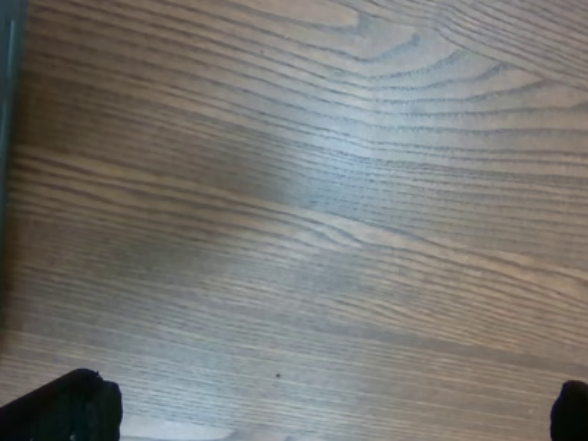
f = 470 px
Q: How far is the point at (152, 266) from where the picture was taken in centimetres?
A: 29.6
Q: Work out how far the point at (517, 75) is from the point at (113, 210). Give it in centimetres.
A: 26.8
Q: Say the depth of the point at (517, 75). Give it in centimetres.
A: 29.7
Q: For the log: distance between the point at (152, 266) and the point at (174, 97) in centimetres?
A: 10.3
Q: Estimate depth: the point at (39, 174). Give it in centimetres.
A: 27.9
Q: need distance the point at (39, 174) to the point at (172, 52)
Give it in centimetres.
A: 10.2
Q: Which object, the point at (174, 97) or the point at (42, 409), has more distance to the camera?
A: point at (174, 97)
